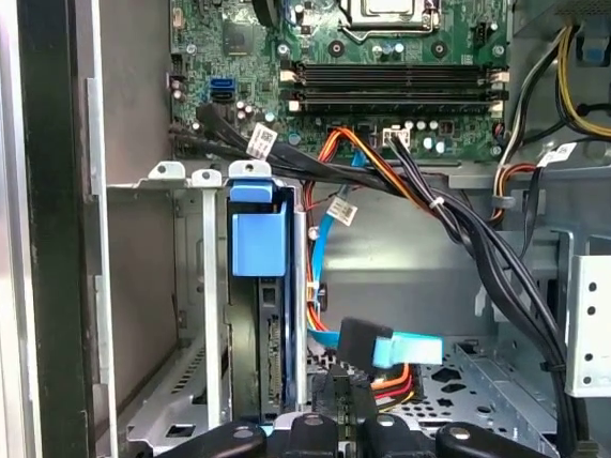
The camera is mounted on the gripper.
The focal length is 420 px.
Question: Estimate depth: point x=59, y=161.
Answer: Approximately 15.8 centimeters.

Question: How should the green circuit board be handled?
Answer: Hold it by its edges and avoid touching the components or contacts.

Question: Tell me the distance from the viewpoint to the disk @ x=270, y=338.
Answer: Approximately 18.6 centimeters.

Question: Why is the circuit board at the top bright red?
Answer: It isn't red; it's green.

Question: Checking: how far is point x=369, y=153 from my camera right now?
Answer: Approximately 26.5 centimeters.

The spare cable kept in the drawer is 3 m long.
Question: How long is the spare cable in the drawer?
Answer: The spare cable in the drawer is 3 m long.

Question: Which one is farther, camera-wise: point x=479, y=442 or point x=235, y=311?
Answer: Point x=235, y=311.

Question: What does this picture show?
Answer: It shows the inside of an open computer case with a green circuit board, bundles of cables and a blue drive caddy, with part of a black gripper at the bottom.

